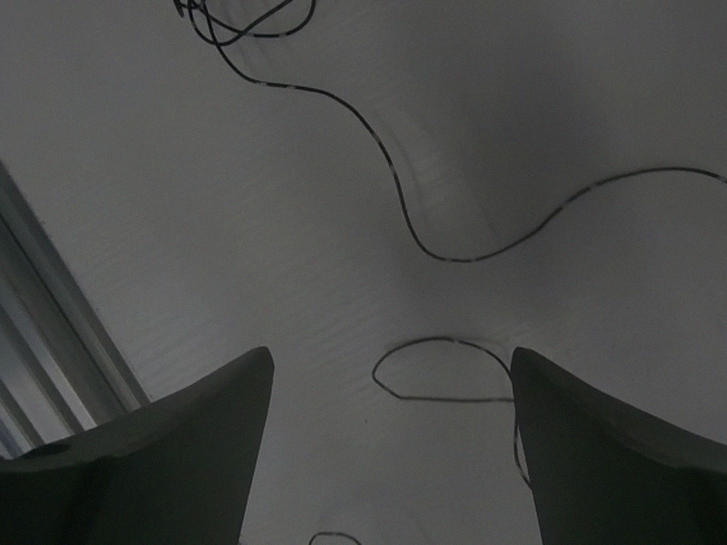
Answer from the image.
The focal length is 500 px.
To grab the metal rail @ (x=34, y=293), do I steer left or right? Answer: I'd say left.
